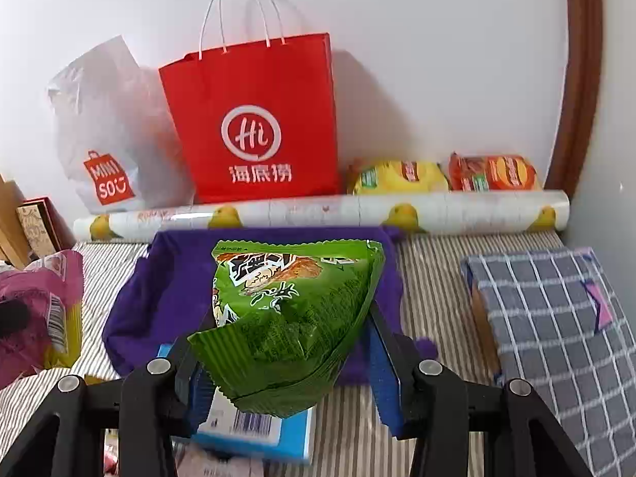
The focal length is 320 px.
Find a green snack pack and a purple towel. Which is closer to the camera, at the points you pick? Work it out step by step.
Green snack pack: at (289, 308), depth ≈ 8.6 cm
Purple towel: at (165, 299), depth ≈ 39.5 cm
Depths: 8.6 < 39.5
Answer: green snack pack
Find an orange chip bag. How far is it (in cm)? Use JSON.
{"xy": [477, 172], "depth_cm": 46.3}
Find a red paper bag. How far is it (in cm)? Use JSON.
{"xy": [253, 108], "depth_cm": 38.9}
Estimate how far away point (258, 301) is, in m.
0.091
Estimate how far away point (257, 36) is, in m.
0.435
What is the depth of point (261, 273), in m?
0.103
